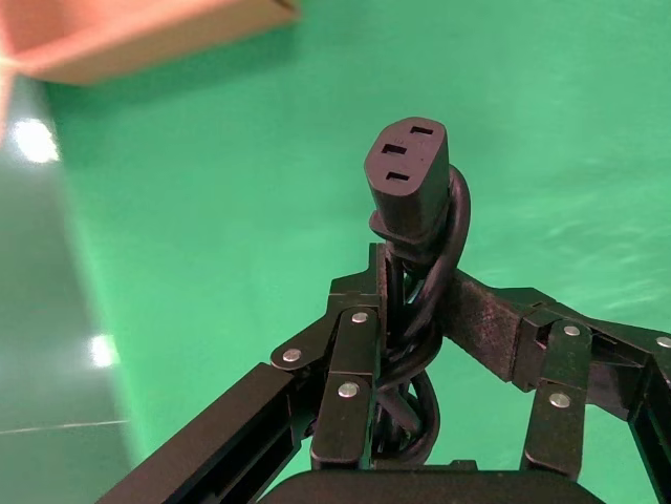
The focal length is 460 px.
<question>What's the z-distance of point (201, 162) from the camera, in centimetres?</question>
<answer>32.9</answer>
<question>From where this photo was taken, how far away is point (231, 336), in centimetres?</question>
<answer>35.1</answer>
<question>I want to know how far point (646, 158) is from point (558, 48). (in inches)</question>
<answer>3.2</answer>
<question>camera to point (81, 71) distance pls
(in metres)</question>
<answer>0.311</answer>
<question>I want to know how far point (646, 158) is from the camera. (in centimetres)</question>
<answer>24.9</answer>
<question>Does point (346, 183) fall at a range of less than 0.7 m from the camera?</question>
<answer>Yep.</answer>
